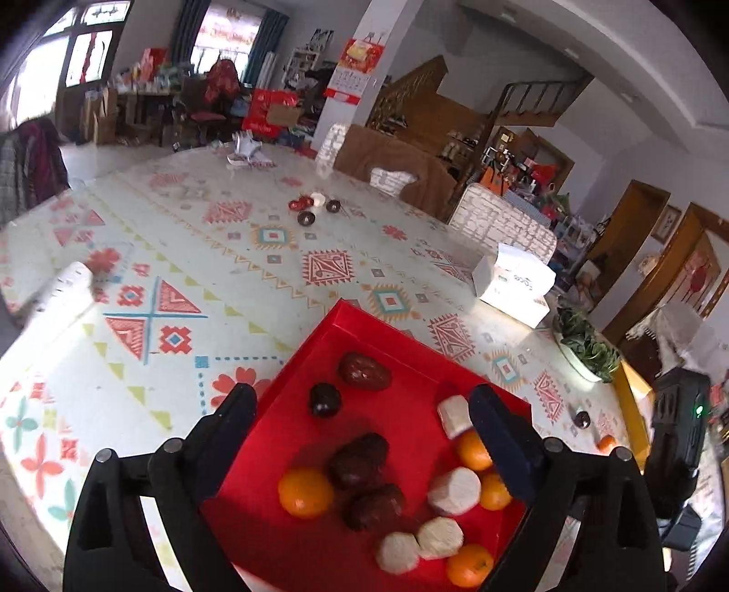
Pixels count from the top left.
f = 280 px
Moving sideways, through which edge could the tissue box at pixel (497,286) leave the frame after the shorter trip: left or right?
right

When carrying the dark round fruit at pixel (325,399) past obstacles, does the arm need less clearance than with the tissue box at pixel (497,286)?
yes

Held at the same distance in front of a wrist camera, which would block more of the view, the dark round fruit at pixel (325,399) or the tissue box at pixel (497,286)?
the tissue box

